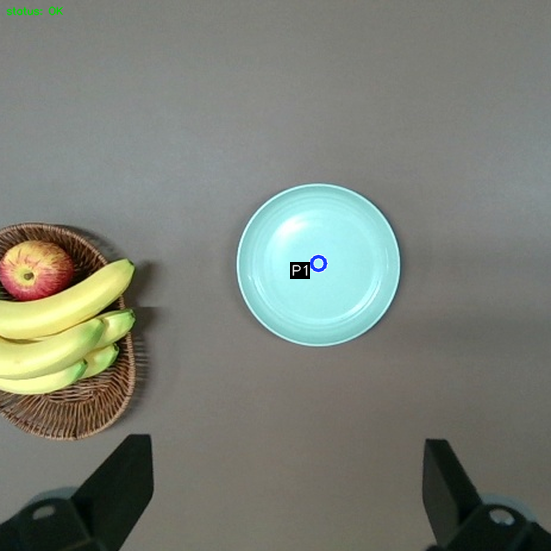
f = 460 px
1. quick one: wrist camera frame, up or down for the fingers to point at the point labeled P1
Up
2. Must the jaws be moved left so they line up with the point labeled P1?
No
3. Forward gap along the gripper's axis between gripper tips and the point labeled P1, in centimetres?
42.3 cm
